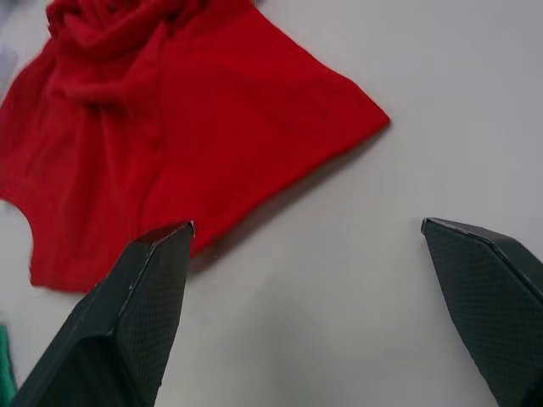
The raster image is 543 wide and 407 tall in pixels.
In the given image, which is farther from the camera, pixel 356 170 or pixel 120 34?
pixel 120 34

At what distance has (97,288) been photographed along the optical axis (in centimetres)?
6.3

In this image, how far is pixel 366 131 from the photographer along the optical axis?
12.5 cm

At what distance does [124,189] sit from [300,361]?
113 mm

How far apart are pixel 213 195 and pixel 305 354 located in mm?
74

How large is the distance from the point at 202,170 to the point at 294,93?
53 mm

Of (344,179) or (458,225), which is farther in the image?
(344,179)

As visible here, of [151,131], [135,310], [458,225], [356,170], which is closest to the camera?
[135,310]

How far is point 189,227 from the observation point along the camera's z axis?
95 millimetres

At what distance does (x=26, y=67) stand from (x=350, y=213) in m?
0.327

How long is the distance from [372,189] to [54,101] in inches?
8.99

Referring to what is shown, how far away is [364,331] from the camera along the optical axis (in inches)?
3.95

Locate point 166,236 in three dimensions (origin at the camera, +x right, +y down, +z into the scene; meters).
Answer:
(-0.025, 0.008, 0.079)

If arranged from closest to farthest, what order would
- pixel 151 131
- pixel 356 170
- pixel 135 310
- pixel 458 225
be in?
1. pixel 135 310
2. pixel 458 225
3. pixel 356 170
4. pixel 151 131

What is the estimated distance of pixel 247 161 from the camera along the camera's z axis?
0.142m

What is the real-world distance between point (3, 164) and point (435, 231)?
0.326 m

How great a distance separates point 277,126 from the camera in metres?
0.146

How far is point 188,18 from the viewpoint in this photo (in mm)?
208

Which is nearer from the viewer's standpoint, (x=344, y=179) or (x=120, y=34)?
(x=344, y=179)

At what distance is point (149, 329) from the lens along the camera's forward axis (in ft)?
0.215

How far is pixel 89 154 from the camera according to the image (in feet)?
0.626

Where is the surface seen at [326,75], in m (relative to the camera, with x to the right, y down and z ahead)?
(0.023, -0.054, 0.140)

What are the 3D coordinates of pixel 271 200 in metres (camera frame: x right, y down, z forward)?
(0.000, -0.001, 0.138)
